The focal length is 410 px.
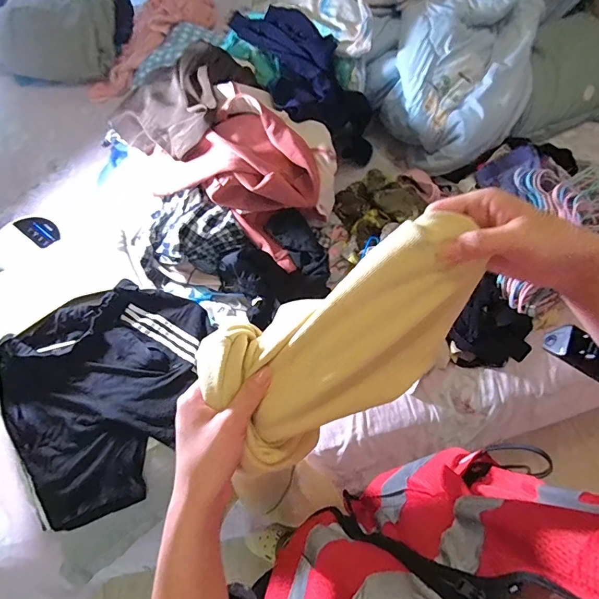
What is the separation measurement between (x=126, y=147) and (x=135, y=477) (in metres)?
0.810

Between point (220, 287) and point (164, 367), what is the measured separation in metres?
0.259

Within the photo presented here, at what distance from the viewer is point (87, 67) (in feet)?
3.979

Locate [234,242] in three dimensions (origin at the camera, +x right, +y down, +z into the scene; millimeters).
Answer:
(-158, -138, 986)

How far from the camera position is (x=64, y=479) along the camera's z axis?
759mm

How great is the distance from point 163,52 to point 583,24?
124.8 cm

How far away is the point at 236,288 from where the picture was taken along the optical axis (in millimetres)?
998

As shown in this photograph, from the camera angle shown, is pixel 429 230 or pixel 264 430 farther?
pixel 264 430

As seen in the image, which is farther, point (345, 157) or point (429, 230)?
point (345, 157)

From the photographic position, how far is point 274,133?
0.906m

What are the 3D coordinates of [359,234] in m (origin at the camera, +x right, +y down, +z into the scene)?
(0.152, -0.164, 1.033)

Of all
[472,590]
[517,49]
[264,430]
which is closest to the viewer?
[472,590]

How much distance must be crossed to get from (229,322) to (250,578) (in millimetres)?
721

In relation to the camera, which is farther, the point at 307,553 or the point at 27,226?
the point at 27,226

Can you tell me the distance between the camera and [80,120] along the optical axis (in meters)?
1.208

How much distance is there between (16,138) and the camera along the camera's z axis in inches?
47.54

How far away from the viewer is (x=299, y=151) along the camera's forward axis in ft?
2.999

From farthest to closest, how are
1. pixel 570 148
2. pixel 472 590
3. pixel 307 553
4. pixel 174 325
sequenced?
1. pixel 570 148
2. pixel 174 325
3. pixel 307 553
4. pixel 472 590

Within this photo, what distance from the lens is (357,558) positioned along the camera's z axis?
366 millimetres

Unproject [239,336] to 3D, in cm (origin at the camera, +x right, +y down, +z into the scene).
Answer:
(-5.5, 3.4, 37.6)

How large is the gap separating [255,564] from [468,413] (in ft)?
2.363

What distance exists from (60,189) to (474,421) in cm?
126.5

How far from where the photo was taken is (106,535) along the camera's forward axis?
79.2 centimetres
